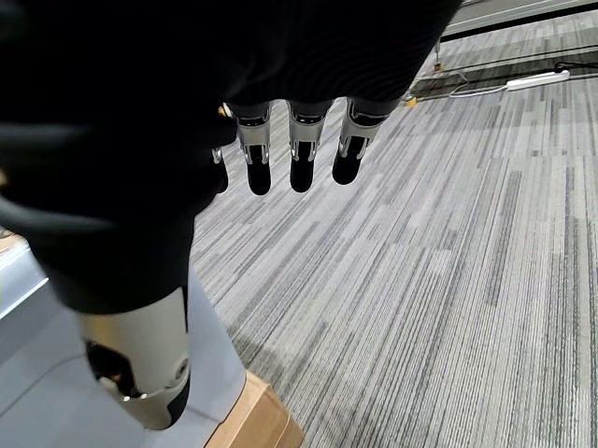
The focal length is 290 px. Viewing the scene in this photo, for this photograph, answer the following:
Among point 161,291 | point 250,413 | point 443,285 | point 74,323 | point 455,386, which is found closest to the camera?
point 161,291

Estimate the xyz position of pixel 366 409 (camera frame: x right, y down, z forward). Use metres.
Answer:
(0.133, 0.278, 0.481)

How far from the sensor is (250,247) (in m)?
0.967

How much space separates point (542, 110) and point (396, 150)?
1.580ft

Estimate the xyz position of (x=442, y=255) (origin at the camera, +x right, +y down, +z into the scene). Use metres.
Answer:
(0.366, 0.040, 0.688)

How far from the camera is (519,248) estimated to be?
63.8 centimetres

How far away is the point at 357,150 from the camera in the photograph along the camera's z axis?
154mm

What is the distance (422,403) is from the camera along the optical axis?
0.463m

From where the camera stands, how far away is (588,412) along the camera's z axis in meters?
0.388

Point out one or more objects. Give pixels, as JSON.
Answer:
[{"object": "pale cable", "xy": [479, 92]}]

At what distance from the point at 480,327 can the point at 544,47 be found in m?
1.662

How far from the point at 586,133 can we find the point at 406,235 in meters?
0.637

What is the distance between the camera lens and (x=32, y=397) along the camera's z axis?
154mm

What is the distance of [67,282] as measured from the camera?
5.7 cm

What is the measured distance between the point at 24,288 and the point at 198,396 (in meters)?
0.213

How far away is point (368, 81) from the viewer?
8.1 cm

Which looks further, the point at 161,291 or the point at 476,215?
the point at 476,215

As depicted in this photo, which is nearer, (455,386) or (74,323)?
(74,323)
